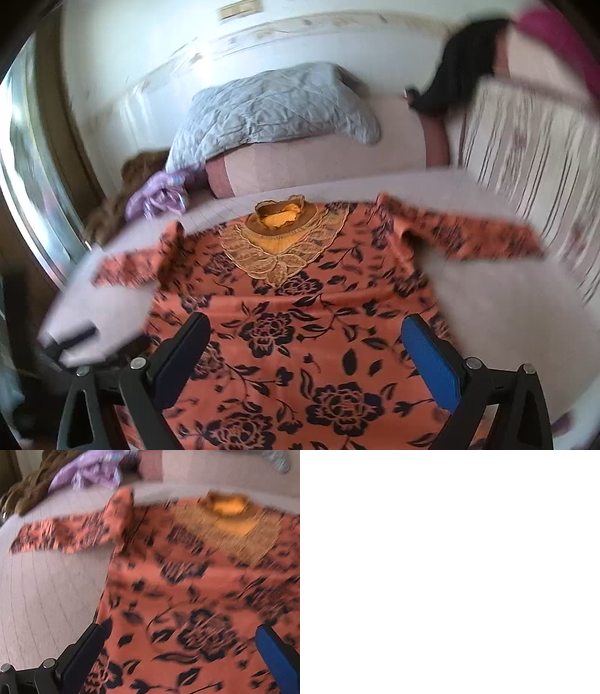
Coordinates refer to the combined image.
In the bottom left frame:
camera range to the point at 158,550 (cm) = 30.6
depth at the point at 260,604 (cm) = 20.6
nearest to cam (the point at 142,592|the point at 186,628) = point at 186,628
distance from camera to the point at 78,607 (cm) = 24.9
the point at 260,604 → the point at 186,628 length (cm) = 10.9
lens-to-point at 224,583 distance (cm) = 23.2
Euclidean the point at 224,583–the point at 78,607 (cm) = 21.5
the point at 207,564 depth (cm) = 25.4
